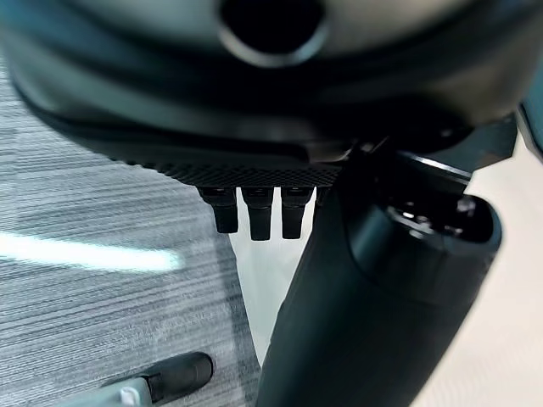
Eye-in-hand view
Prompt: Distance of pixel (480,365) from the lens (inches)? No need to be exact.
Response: About 8 inches.

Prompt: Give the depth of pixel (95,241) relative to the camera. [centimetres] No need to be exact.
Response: 54 centimetres or so.

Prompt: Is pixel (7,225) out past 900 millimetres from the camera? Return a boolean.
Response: False

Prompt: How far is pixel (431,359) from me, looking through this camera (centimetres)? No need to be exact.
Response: I'd say 7 centimetres.

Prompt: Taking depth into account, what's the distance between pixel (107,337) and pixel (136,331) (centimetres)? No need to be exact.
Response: I get 5 centimetres.

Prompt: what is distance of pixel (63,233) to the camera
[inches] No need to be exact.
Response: Depth: 21 inches.

